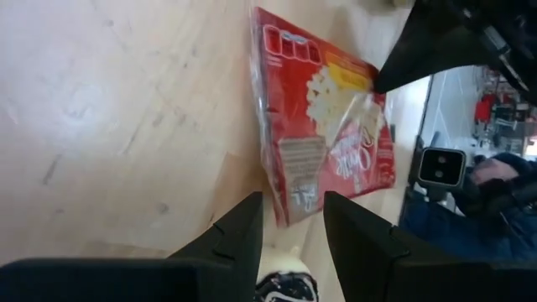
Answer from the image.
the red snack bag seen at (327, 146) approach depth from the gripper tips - 64 millimetres
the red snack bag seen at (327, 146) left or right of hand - right
